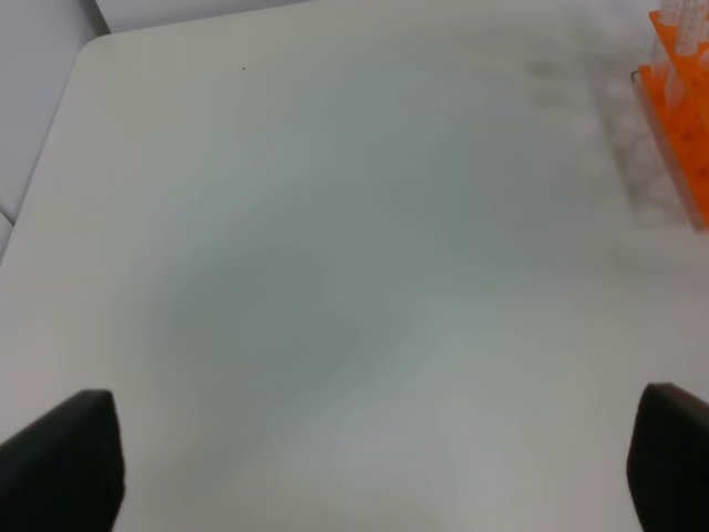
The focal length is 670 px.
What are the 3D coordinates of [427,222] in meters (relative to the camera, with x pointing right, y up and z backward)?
(0.049, 0.036, -0.493)

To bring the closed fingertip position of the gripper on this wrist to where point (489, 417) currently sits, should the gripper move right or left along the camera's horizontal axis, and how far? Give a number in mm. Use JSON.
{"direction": "right", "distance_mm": 71}

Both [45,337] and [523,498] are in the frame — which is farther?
[45,337]

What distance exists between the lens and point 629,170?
50.8 cm

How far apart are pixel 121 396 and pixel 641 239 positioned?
359 millimetres

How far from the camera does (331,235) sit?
0.493 m

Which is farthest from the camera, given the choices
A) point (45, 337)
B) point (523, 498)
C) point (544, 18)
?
point (544, 18)

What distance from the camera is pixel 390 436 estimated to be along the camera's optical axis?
0.388 meters

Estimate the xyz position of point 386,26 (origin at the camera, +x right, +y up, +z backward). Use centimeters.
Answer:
(2.5, 24.2, -66.7)

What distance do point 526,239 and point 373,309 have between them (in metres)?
0.121

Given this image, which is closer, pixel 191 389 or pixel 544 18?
pixel 191 389

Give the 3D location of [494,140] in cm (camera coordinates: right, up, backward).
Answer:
(10.8, 10.6, -54.4)

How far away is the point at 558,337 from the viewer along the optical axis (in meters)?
0.421

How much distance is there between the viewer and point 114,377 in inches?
16.98

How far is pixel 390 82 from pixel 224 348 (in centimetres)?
30.0

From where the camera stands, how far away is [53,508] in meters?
0.083

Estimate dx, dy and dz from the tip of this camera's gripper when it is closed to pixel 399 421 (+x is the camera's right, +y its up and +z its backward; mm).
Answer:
(19, -58, -269)

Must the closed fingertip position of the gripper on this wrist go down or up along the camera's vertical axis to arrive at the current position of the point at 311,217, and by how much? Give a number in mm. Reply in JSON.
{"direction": "up", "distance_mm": 70}

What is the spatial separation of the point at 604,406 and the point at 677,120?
46.0cm

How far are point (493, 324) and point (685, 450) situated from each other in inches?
13.29

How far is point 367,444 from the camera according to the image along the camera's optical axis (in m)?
0.386

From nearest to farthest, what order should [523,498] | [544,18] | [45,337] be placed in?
1. [523,498]
2. [45,337]
3. [544,18]

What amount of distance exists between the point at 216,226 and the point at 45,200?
0.493ft

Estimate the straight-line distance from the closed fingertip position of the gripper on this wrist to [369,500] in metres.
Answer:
0.259

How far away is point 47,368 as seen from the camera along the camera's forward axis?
440 mm

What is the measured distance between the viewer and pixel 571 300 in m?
0.437

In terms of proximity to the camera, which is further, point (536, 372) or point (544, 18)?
point (544, 18)
